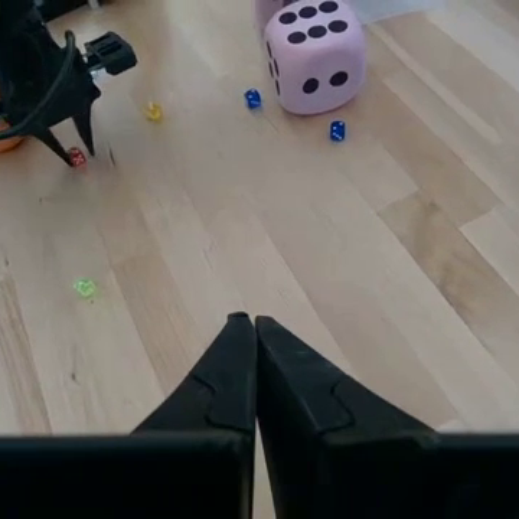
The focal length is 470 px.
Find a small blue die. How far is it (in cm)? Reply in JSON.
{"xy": [338, 127], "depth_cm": 45.1}
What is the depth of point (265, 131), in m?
0.48
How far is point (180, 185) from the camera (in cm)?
46.7
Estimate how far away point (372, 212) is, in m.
0.41
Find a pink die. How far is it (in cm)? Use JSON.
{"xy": [316, 38], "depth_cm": 41.6}
